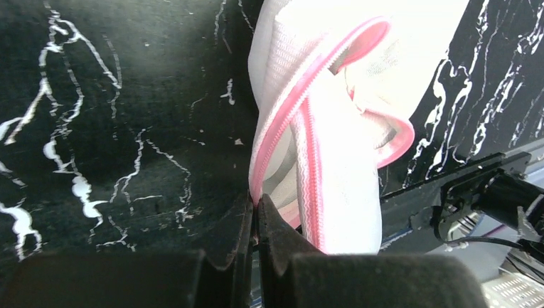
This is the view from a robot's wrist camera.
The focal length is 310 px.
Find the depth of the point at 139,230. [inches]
7.7 inches

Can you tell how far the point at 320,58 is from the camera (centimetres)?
10.9 centimetres

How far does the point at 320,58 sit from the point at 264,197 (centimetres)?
6.0 centimetres

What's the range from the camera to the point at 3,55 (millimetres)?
128 millimetres

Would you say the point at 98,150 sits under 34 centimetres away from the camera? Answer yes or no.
yes

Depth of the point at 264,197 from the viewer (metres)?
0.132 metres

